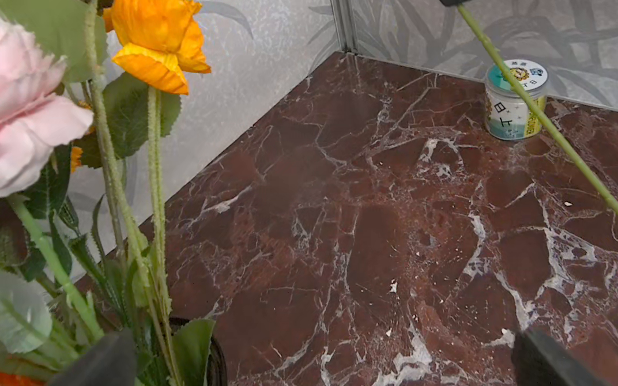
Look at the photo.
Input: For the log: distance between the surface at [615, 37] and the surface at [598, 231], in centimeters? No need to be exact. Don't use digits.
Output: Thirty-one centimetres.
Input: how far away is the surface at [615, 37] from the camera in this shot
[centimeters] No need to be exact. Don't use digits.
Output: Fifty-five centimetres.
Input: What depth would a depth sensor at the camera report for the surface at [218, 141], in centimeters? No need to be exact. Don't use digits.
Output: Seventy-two centimetres.
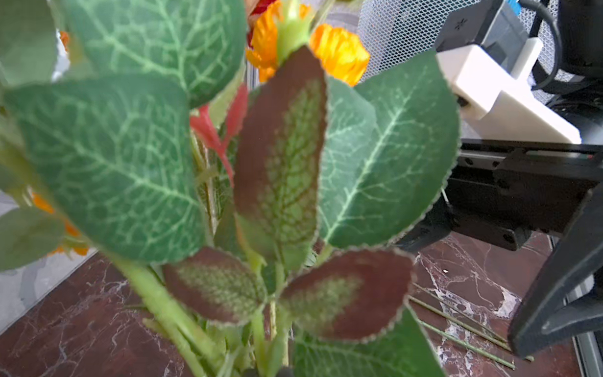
Input: For the log: distance between the surface at [299, 372] and the surface at [589, 110], in centimeters? No need to be exact. Don't use digits.
Output: Twenty-four centimetres.
Input: how far away is the surface at [16, 376] from the camera in this shot
[centimeters] No need to be exact. Don't use digits.
Output: Thirty-five centimetres.
Input: What depth would a depth sensor at the camera report for the surface at [299, 372], in centimeters? No need to be exact. Don't use digits.
Output: Eight centimetres.
